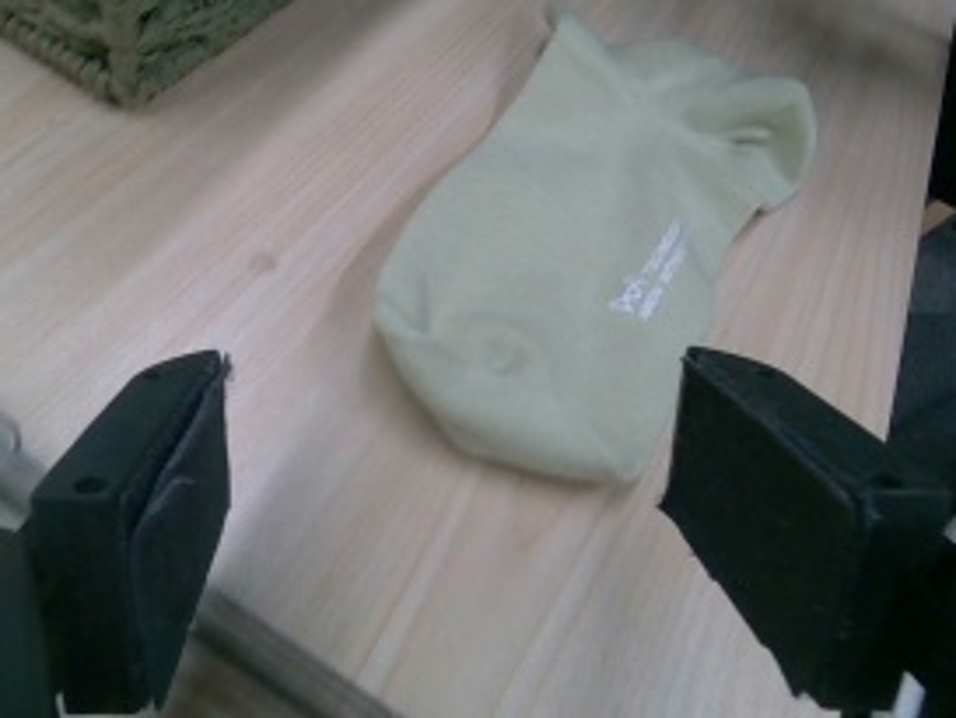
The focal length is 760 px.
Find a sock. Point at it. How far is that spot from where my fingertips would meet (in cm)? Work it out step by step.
Where the fingertips would meet: at (444, 403), depth ≈ 11.4 cm
Sock: at (590, 264), depth ≈ 19.9 cm
Forward = object depth - fingertip depth = 19.9 - 11.4 = 8.5 cm
Right of the fingertips ≈ 4.5 cm
Down from the fingertips ≈ -3.1 cm
Straight-line distance = sqrt(forward^2 + right^2 + down^2) = sqrt(8.5^2 + 4.5^2 + (-3.1)^2) = 10.1 cm
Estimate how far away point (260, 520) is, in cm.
14.1
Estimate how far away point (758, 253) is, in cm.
21.9
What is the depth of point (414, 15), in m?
0.24
